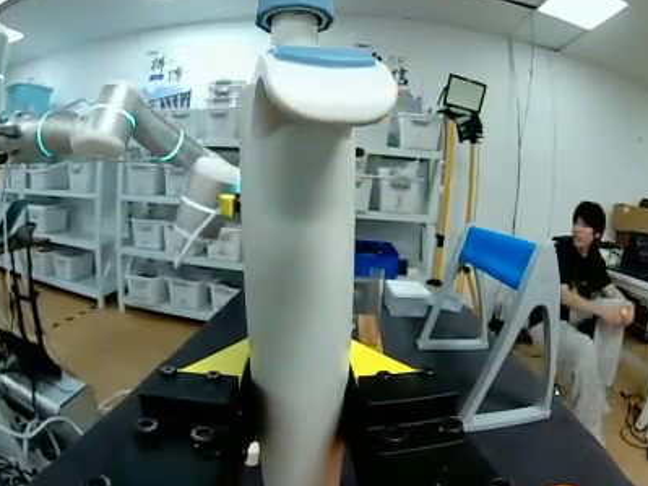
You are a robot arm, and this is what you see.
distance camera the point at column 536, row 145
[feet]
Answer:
8.3ft.
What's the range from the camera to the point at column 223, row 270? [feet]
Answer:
8.8ft.
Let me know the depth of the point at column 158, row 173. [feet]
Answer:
7.5ft.
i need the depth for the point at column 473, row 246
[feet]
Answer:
2.0ft.
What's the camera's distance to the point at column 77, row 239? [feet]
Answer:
8.0ft.
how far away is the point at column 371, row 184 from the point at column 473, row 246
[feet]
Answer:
5.1ft.
